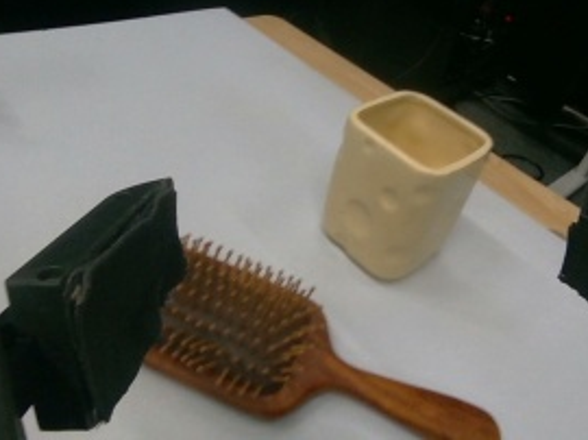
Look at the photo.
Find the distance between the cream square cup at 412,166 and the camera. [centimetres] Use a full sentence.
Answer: The range from the camera to the cream square cup at 412,166 is 28.7 centimetres.
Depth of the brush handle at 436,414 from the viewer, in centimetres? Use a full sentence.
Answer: Looking through the camera, the brush handle at 436,414 is about 26.8 centimetres away.
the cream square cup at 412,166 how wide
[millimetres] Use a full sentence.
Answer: The cream square cup at 412,166 is roughly 97 millimetres across.
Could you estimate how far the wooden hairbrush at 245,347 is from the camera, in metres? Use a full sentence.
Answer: The estimated depth of the wooden hairbrush at 245,347 from the camera is 0.265 metres.
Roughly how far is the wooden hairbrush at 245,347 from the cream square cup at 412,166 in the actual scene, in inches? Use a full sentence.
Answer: The cream square cup at 412,166 lies at a distance from the wooden hairbrush at 245,347 of about 5.6 inches.
